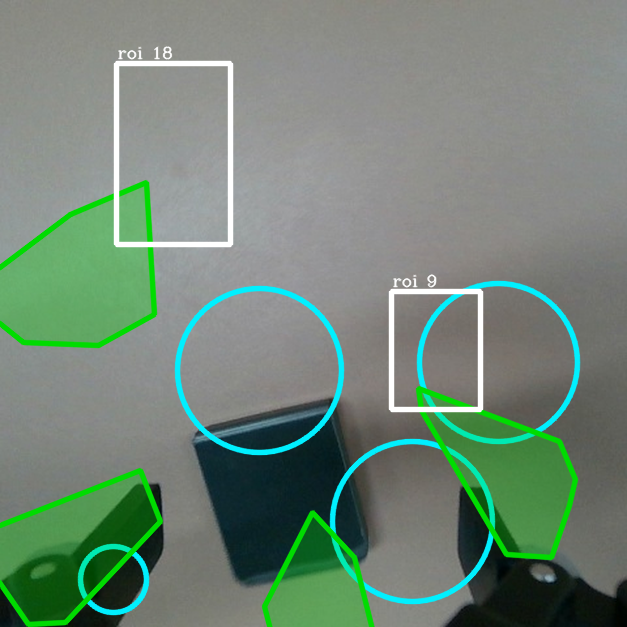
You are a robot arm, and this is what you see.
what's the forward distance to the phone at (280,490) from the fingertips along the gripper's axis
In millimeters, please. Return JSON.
{"result_mm": 84}
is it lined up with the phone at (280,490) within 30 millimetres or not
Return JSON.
{"result": false}
